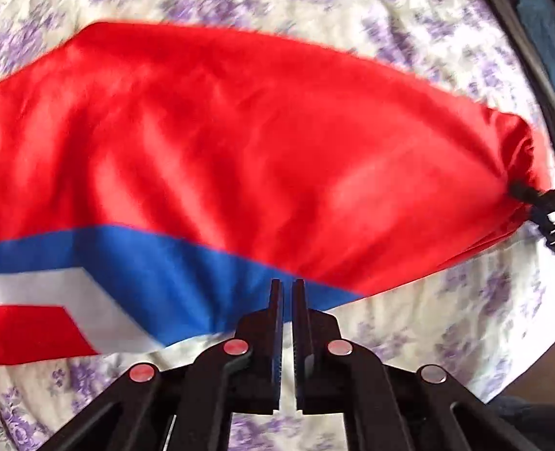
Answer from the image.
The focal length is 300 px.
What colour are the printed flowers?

purple

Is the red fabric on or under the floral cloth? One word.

on

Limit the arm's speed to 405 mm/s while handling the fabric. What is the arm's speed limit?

405 mm/s

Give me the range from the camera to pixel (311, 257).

Depth: 16.7 centimeters.

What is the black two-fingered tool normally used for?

gripping objects

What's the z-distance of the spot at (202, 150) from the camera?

15.7 centimeters.

